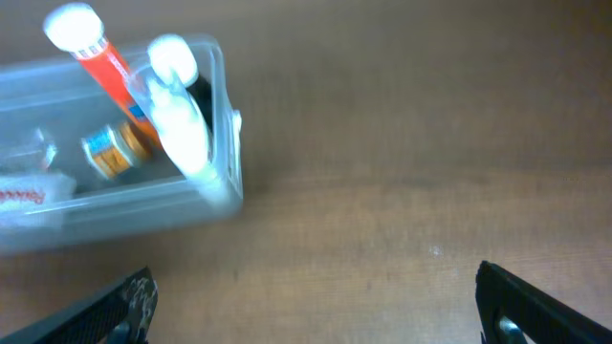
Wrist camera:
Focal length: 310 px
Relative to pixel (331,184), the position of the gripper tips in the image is lower.
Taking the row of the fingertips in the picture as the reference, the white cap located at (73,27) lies above it.
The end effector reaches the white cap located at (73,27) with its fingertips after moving 0.162 m to the left, 0.074 m up and 0.164 m forward.
